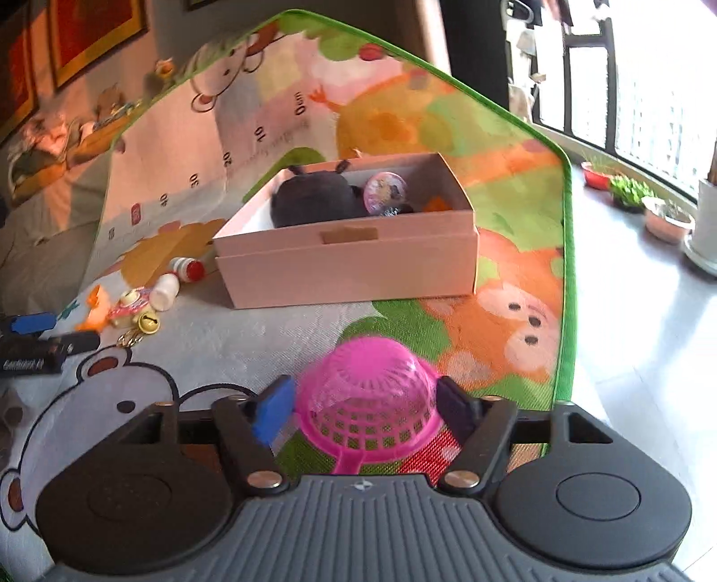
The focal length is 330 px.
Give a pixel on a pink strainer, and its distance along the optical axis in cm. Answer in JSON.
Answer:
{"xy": [365, 403], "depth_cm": 11.9}

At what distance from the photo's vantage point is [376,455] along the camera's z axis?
12.0 cm

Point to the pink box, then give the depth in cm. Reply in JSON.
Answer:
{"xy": [350, 264], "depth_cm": 23.4}

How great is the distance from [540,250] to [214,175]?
0.613 metres

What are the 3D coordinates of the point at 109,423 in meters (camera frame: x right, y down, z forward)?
(-0.185, 0.090, 0.179)

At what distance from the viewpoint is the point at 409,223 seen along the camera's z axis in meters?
0.213

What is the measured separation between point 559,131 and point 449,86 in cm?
306.3

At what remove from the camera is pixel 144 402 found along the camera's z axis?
0.644 ft

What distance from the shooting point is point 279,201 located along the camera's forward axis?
0.334 meters

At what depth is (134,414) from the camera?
0.613ft

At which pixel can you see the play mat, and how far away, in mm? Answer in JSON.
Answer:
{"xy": [287, 134], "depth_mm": 521}

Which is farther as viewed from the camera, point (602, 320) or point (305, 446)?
point (602, 320)

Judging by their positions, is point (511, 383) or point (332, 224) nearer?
point (511, 383)

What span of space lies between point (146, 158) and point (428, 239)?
0.761 metres

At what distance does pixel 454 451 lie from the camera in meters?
0.147

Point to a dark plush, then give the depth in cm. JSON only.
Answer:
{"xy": [313, 201], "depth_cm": 32.2}

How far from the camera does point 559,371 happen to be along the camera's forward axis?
174mm

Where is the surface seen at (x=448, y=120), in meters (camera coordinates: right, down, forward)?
(0.124, -0.263, 0.425)

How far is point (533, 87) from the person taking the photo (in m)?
2.547

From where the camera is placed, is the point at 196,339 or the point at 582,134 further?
the point at 582,134

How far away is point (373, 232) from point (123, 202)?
0.791m
